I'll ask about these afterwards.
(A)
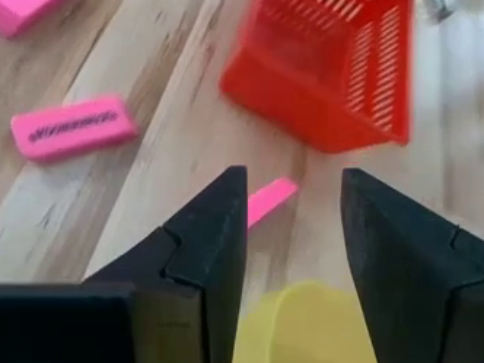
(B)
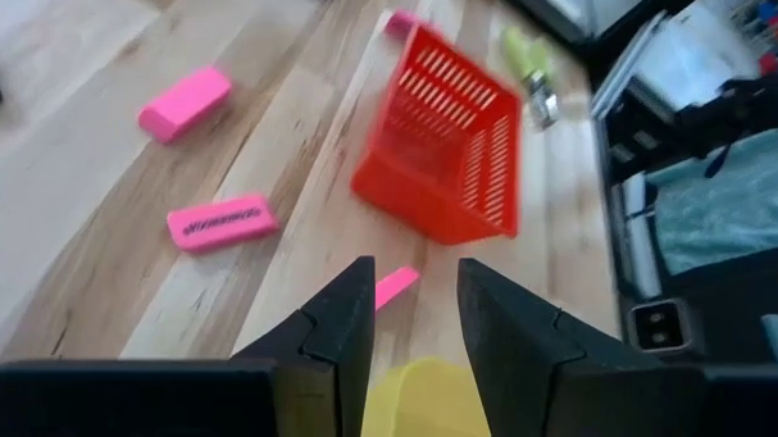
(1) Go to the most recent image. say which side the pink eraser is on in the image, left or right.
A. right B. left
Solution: B
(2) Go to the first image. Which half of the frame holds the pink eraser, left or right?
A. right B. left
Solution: B
